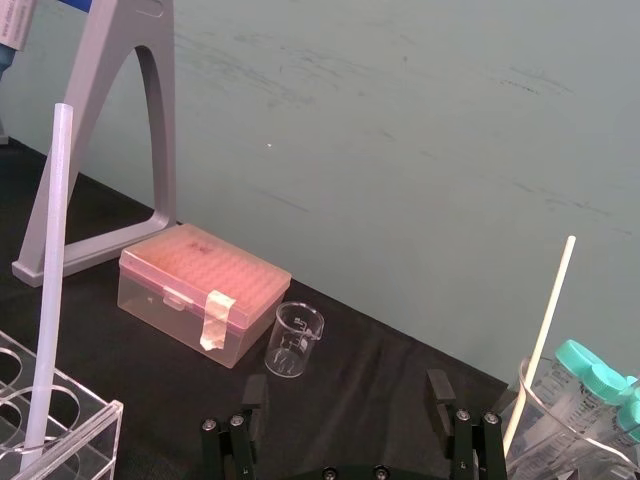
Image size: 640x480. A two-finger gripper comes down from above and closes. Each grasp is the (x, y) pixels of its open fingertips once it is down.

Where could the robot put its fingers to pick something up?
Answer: [[262, 365], [325, 334]]

